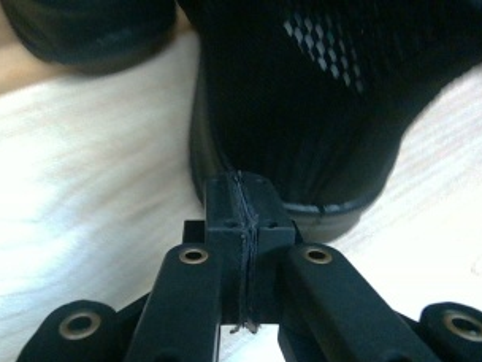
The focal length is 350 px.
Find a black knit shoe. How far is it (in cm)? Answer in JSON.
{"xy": [94, 35], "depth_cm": 15.5}
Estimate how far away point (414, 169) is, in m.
0.188
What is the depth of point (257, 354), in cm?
14.2
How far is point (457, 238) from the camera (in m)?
0.173
